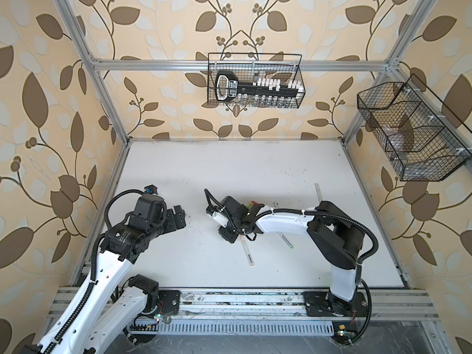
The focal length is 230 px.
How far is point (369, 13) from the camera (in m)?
0.811
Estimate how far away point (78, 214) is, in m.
0.893
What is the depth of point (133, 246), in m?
0.492
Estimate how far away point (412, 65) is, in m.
0.853
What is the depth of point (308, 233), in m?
0.498
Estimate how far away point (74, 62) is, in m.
0.887
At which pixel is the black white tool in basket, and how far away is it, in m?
(227, 88), 0.865 m
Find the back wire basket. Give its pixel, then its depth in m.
(273, 80), 0.831 m
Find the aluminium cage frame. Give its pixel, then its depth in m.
(434, 117), 0.709 m
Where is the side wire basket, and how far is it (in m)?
(423, 139), 0.743 m
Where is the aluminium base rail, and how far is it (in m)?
(192, 303), 0.762 m
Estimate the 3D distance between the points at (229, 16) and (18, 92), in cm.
70.1
